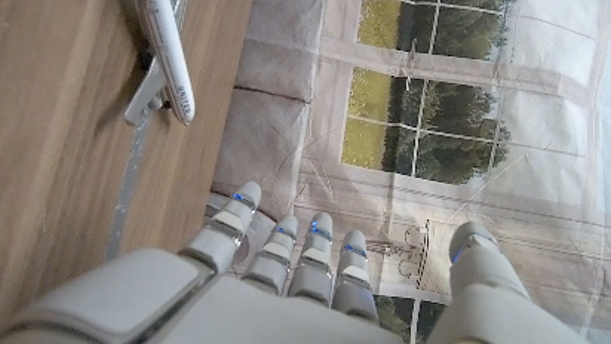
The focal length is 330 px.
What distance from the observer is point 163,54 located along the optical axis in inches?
8.82

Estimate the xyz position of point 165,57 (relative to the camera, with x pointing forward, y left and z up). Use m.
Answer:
(0.226, 0.087, 0.064)

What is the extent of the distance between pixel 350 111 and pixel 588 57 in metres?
0.427

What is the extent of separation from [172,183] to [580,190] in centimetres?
63.0

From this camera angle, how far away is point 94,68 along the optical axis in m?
0.185

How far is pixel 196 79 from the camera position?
356 mm

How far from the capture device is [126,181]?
23.8 centimetres

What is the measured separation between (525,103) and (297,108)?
1.249ft

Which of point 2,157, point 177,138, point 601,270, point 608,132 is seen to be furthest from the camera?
point 608,132

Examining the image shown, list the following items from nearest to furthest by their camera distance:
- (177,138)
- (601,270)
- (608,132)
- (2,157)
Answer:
(2,157) → (177,138) → (601,270) → (608,132)

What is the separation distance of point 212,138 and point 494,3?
502 millimetres

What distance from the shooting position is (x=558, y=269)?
521mm

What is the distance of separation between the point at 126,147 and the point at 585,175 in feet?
2.197

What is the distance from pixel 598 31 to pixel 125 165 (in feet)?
2.499

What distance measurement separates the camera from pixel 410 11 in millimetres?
583

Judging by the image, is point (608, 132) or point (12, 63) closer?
point (12, 63)

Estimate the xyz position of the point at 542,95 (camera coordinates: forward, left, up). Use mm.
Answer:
(542, -396, 116)

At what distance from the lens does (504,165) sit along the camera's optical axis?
542 millimetres

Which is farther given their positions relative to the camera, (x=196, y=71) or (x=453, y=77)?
(x=453, y=77)

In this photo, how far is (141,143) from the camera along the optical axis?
253 mm

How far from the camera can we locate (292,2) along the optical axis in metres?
0.584

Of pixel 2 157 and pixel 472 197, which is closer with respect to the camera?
pixel 2 157

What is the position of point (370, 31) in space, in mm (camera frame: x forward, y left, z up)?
(587, -112, 215)
